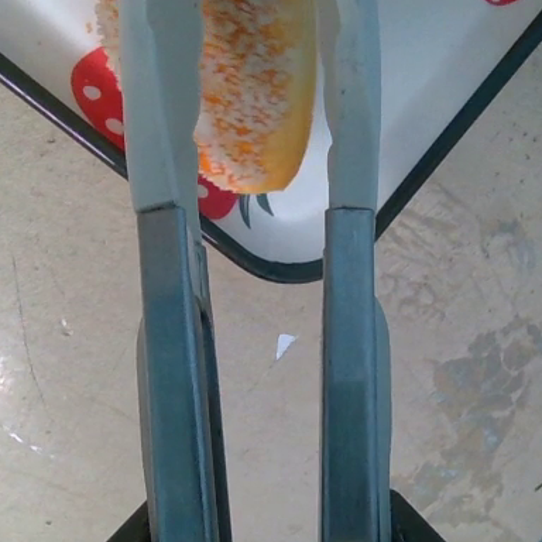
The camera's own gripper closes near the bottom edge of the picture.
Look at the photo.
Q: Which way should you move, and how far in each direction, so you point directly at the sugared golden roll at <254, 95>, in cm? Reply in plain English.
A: I'd say 0.6 cm to the left and 6.1 cm up.
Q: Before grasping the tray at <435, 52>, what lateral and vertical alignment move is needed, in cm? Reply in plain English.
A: You'd go 6.5 cm to the right and 7.0 cm up.
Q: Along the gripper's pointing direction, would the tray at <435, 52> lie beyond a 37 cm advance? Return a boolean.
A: False
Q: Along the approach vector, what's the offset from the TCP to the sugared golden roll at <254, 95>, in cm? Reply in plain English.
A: The sugared golden roll at <254, 95>: 9.1 cm.
